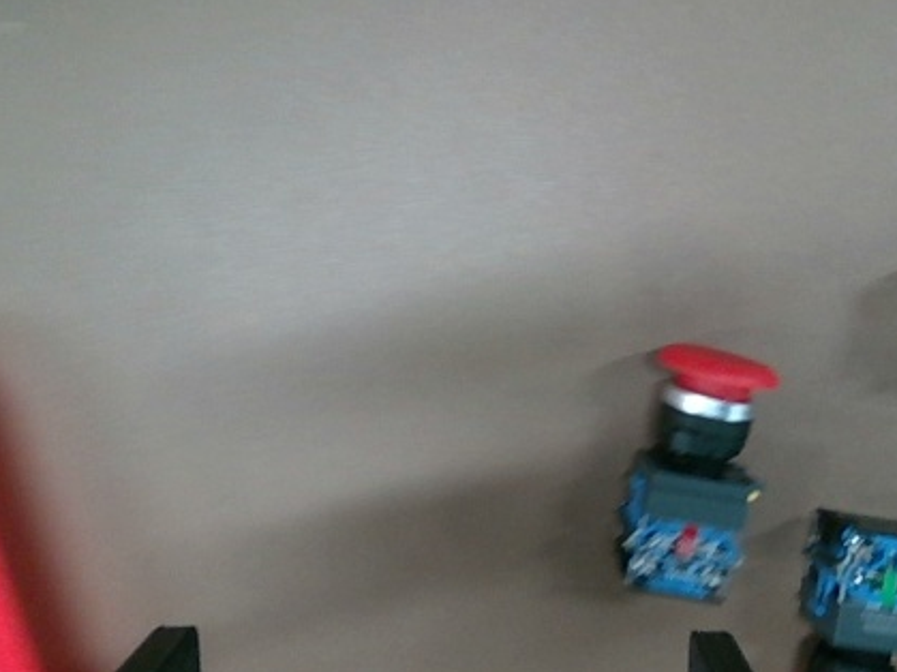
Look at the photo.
If the gripper moves right in the camera's view, relative to the red-capped button at pixel (703, 369) is it heading away from it or toward it?
Toward it.
To hold on to the red-capped button at pixel (703, 369) with a single half-width crop, which side should I cut away, left or right?
Left.
